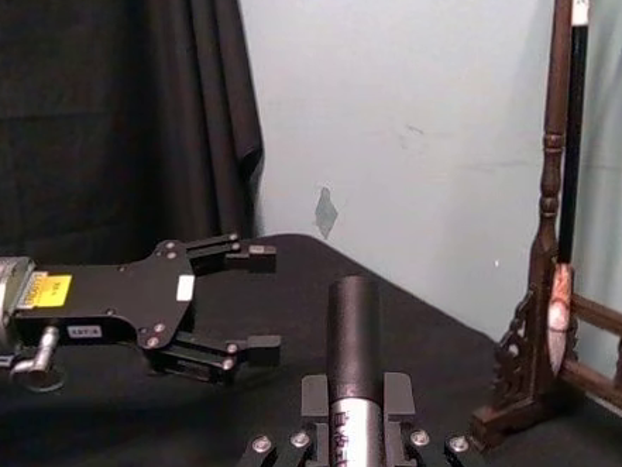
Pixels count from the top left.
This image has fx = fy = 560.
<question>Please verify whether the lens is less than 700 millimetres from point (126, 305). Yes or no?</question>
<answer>yes</answer>
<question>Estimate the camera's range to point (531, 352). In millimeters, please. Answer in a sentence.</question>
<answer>Its depth is about 371 millimetres.</answer>
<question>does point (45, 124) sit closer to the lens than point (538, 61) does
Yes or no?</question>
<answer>no</answer>
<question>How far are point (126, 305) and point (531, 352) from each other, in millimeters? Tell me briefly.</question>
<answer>About 261 millimetres.</answer>
